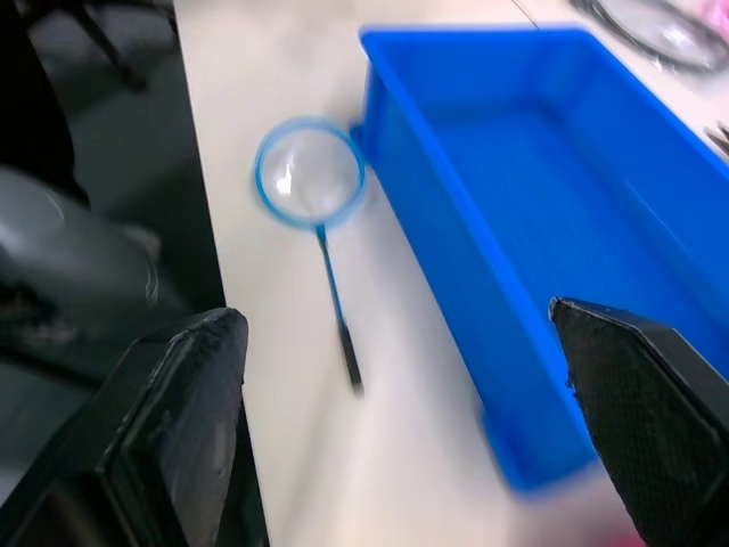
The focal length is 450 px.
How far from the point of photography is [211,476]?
0.071m

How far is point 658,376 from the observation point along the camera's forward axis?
0.211 feet

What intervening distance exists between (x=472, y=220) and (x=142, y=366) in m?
0.174

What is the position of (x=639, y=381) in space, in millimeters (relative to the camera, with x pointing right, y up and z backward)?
(43, -17, -69)

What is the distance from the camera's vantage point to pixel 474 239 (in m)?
0.208

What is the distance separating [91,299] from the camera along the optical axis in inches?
15.73

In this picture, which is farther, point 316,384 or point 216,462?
point 316,384

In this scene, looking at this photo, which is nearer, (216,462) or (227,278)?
(216,462)

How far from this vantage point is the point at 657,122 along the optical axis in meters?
0.314

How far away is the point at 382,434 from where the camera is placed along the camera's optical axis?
23.8 centimetres

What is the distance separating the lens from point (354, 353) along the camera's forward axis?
10.23 inches

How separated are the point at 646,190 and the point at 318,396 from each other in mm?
279

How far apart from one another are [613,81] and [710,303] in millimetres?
177

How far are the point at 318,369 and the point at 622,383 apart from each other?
196 mm

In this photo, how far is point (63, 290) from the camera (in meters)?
0.375

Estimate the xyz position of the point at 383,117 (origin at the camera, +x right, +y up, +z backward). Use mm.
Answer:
(12, 97, -284)

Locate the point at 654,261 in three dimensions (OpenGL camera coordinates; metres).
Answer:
(0.211, 0.007, -0.322)

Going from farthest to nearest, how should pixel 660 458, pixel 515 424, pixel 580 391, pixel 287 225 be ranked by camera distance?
pixel 287 225 > pixel 515 424 > pixel 580 391 > pixel 660 458

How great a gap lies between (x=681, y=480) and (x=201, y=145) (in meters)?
0.347

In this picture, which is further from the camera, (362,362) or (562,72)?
(562,72)

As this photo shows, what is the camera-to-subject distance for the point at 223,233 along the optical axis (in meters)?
0.298

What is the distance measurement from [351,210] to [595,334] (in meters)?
0.247

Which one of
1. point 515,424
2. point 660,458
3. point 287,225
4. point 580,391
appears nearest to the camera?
point 660,458
